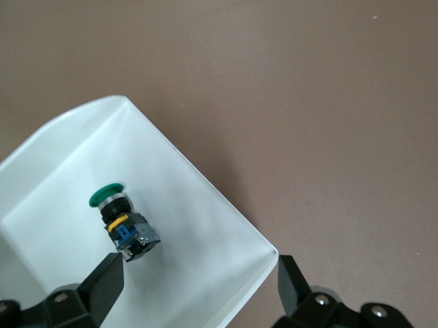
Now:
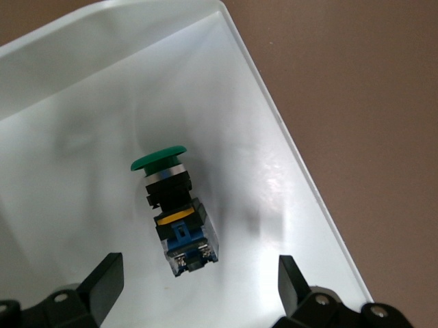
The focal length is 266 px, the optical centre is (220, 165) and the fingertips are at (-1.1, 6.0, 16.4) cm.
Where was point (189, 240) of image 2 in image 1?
[129, 236]
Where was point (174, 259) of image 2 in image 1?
[124, 251]
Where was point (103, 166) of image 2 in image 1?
[79, 213]
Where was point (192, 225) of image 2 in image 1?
[128, 225]
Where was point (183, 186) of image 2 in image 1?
[121, 205]
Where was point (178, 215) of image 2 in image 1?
[117, 221]
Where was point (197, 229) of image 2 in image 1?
[132, 227]
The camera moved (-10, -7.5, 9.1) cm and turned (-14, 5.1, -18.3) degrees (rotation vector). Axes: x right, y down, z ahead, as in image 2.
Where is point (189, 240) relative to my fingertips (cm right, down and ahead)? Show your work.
In image 1: (129, 236)
Lens distortion: small
With the camera's turn undone = (129, 236) rotated by (14, -5.1, 18.3) degrees = (96, 136)
Parallax in y = 136 − 240 = -104 px
Pixels from centre = 136 − 165 = -29 px
Depth = (focal length × move down − pixels from centre × move ahead) / parallax = (266 × (-7.5) − (-29) × 9.1) / (-104) = (-1995 − (-263.9)) / (-104) = -1731.1 / (-104) = 16.6 cm
Right of the camera = (x − centre x) × depth / focal length = (189 − 220) × 16.6 / 266 = -1.9 cm
Down from the camera = (y − centre y) × depth / focal length = (240 − 165) × 16.6 / 266 = 4.7 cm
Offset = (right, down, depth) − fingertips = (-1.9, 4.7, 16.6) − (-1.1, 6.0, 16.4) = (-0.8, -1.3, 0.2) cm
Between the fingers? maybe
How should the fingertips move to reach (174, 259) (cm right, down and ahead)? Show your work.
In image 1: (124, 251)
Lens distortion: small
With the camera's turn undone = (124, 251) rotated by (14, -5.1, 18.3) degrees = (88, 148)
Parallax in y = 148 − 259 = -111 px
Pixels from centre = 148 − 165 = -17 px
Depth = (focal length × move down − pixels from centre × move ahead) / parallax = (266 × (-7.5) − (-17) × 9.1) / (-111) = (-1995 − (-154.7)) / (-111) = -1840.3 / (-111) = 16.6 cm
Right of the camera = (x − centre x) × depth / focal length = (174 − 220) × 16.6 / 266 = -2.9 cm
Down from the camera = (y − centre y) × depth / focal length = (259 − 165) × 16.6 / 266 = 5.9 cm
Offset = (right, down, depth) − fingertips = (-2.9, 5.9, 16.6) − (-1.1, 6.0, 16.4) = (-1.8, -0.1, 0.2) cm
Between the fingers? yes
